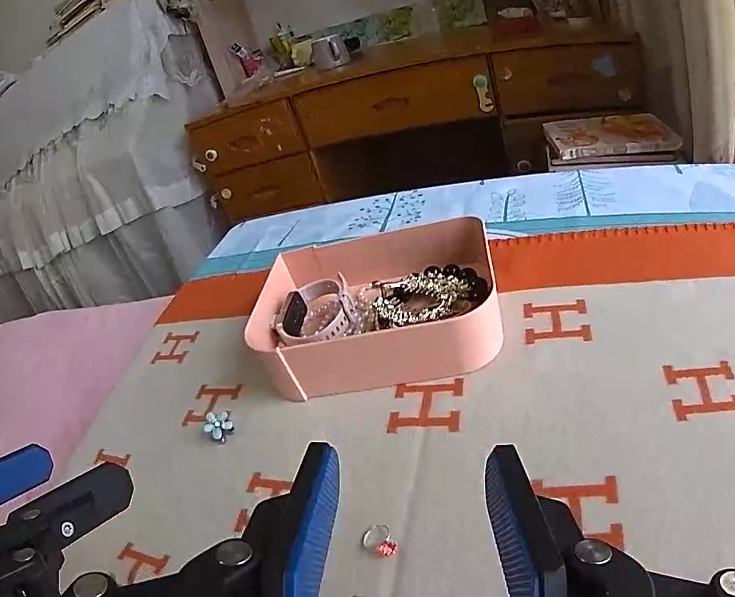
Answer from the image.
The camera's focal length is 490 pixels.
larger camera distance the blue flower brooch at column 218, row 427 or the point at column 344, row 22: point at column 344, row 22
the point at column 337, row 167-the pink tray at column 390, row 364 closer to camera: pink tray at column 390, row 364
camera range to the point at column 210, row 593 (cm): 6.5
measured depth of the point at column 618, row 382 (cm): 26.5
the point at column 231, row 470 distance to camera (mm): 309
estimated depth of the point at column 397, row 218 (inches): 20.6
